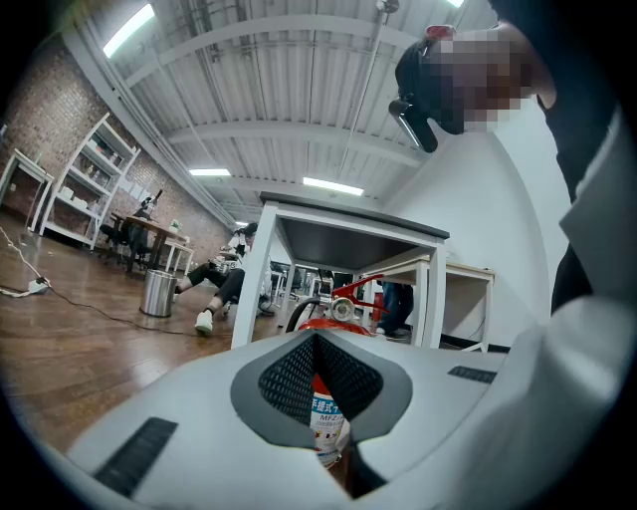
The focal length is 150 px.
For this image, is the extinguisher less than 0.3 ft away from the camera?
Nope.

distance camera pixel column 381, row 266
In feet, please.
3.5 ft.

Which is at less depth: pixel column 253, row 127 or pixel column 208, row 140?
Pixel column 253, row 127.

